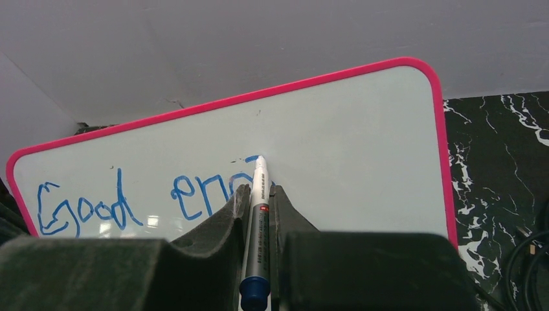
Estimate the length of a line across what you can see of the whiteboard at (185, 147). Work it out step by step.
Real size ≈ 30.9 cm
Edges: (40, 145), (447, 151)
Size in the image = sqrt((447 - 40)^2 + (151 - 145)^2) = 407 px
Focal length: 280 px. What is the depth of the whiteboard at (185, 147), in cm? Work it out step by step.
Depth = focal length * real size / size in the image = 280 * 30.9 / 407 = 21.3 cm
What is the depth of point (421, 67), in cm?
18.4
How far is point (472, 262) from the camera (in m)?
0.32
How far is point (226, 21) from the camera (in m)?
0.49
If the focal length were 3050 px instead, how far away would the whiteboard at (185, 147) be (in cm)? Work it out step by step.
Depth = focal length * real size / size in the image = 3050 * 30.9 / 407 = 231.6 cm
